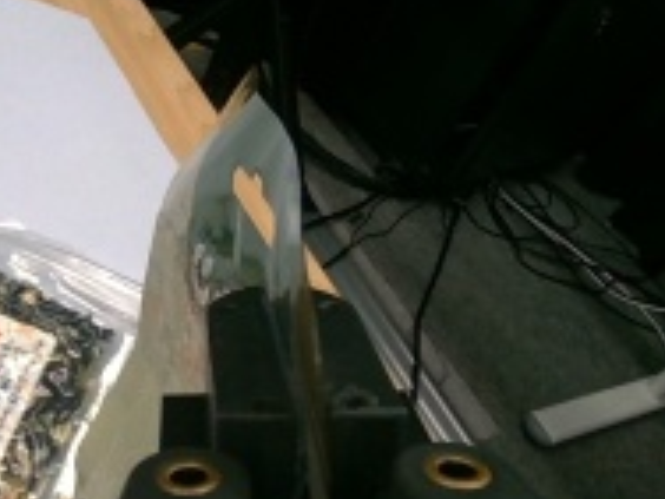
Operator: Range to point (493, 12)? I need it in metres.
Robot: 1.51 m
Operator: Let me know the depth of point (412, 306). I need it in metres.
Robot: 1.61 m
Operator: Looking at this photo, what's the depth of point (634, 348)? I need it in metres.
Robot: 1.83 m
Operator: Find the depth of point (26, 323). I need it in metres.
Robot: 0.37 m
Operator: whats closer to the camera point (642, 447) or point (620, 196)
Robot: point (642, 447)
